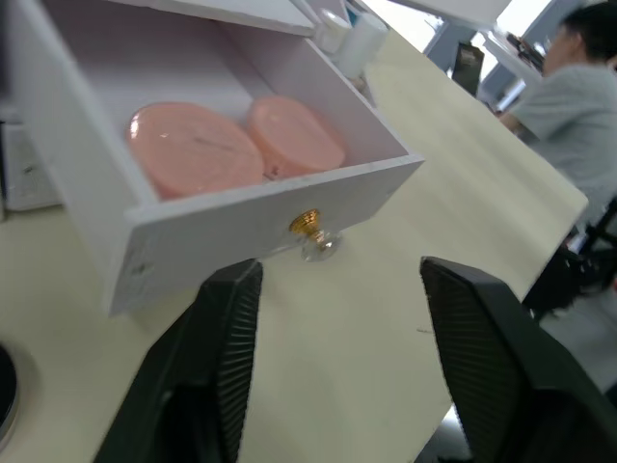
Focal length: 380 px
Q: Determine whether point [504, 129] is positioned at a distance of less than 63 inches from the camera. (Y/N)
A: Y
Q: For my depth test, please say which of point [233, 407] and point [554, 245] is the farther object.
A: Point [554, 245]
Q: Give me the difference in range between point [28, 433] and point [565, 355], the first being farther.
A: About 3.2 inches
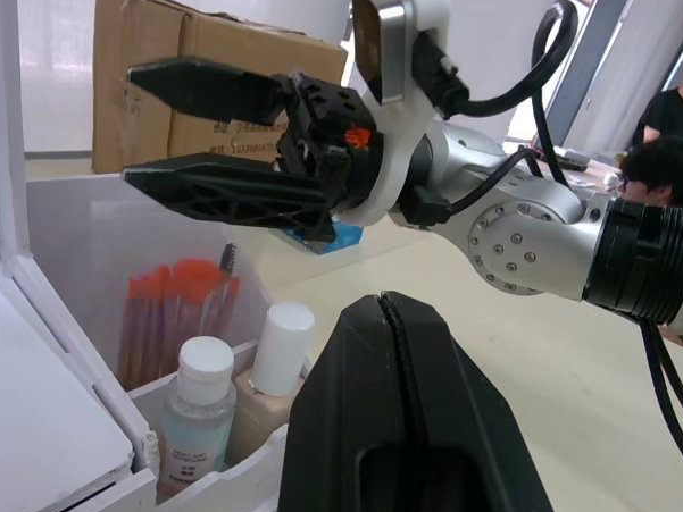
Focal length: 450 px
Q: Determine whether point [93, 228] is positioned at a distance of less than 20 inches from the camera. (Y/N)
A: Y
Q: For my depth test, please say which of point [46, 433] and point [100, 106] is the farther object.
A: Point [100, 106]
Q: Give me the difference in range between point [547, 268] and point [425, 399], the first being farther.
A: About 6.7 inches
